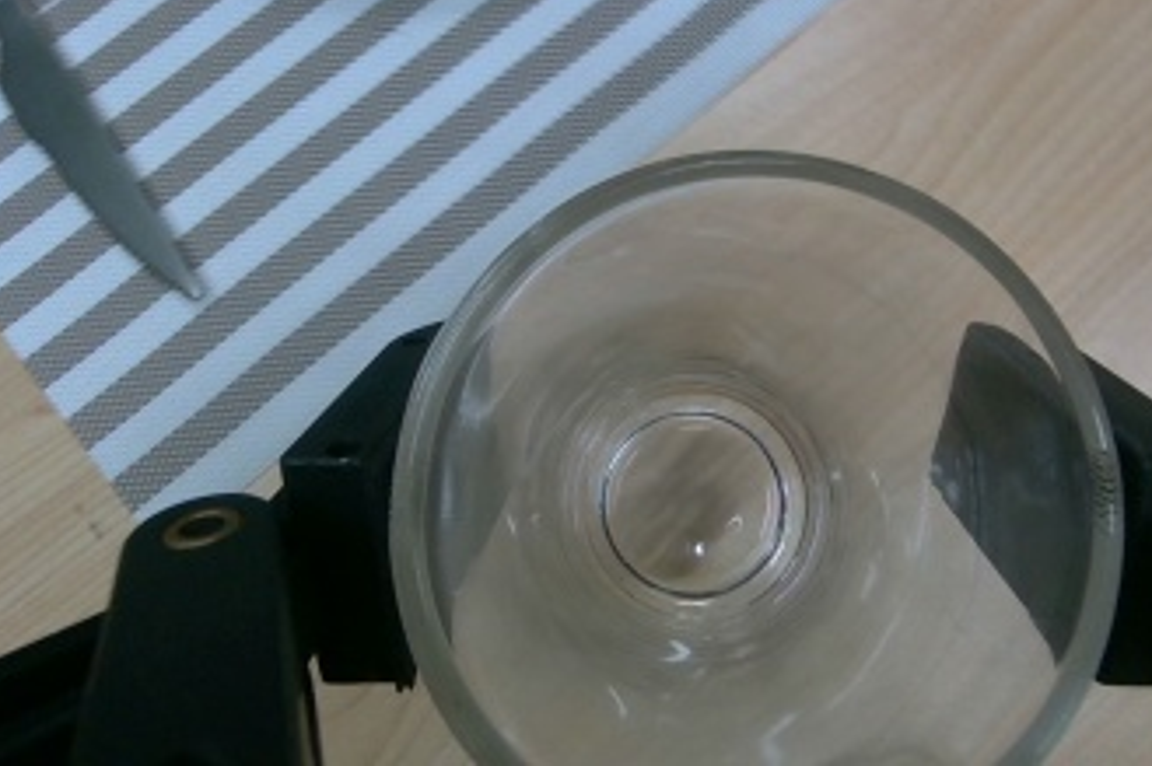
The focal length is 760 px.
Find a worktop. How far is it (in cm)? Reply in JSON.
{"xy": [1139, 138], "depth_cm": 21.6}
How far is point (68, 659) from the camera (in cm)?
6.4
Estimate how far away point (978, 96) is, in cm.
22.0
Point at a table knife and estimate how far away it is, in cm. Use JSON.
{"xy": [75, 120], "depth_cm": 22.6}
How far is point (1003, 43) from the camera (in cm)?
22.3
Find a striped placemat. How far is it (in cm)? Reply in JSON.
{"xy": [344, 120], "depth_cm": 22.4}
